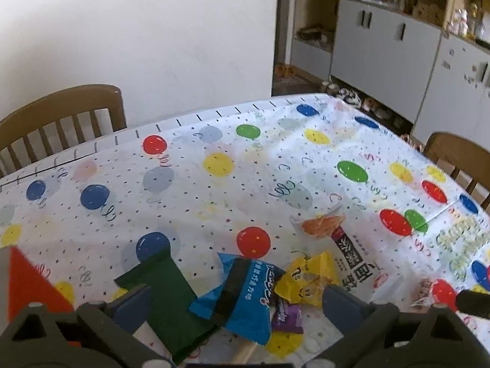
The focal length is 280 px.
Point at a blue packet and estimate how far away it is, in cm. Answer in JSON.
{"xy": [238, 305], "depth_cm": 21.1}
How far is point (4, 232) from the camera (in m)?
0.29
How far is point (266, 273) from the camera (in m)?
0.23
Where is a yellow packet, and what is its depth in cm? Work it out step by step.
Location: (306, 277)
Edges: (294, 303), (327, 251)
Span in the image = √((327 − 294)² + (303 − 251)²) = 62 px
Actual span ≈ 5.2 cm
Distance from the camera = focal length × actual span / span in the image = 280 × 5.2 / 62 = 23.5 cm
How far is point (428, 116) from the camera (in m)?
1.53
